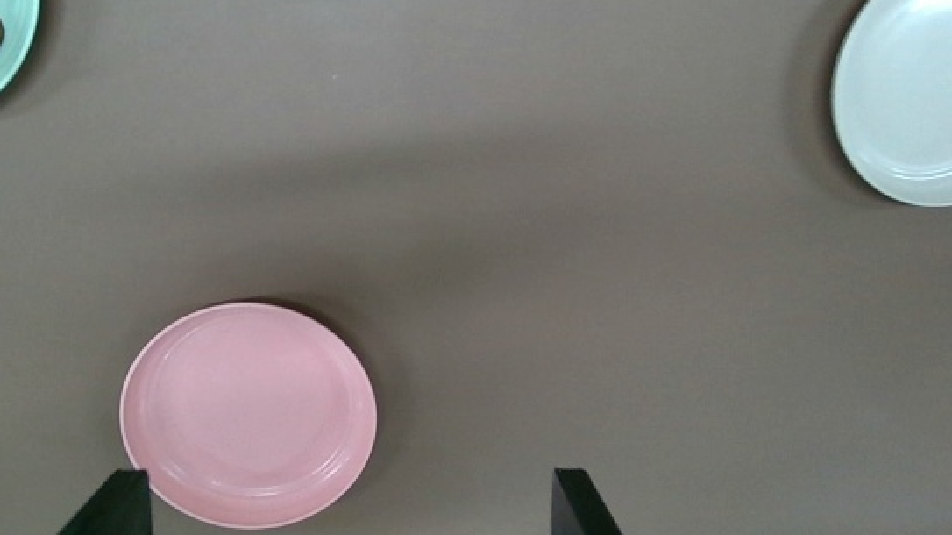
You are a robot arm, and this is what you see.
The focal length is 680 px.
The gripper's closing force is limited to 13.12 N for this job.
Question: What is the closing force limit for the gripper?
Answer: 13.12 N

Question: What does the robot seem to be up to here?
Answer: It seems to be handling or arranging dishes on a flat surface, though no dish is clearly held yet.

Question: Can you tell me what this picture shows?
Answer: A view from above of a pink plate on a grey-brown surface, with a pale dish and a mint-green dish partly in view at the edges and two dark gripper fingers at the bottom.

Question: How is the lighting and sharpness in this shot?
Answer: Soft, rather dim light; slightly soft focus

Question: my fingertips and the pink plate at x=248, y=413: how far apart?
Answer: 41.0 cm.

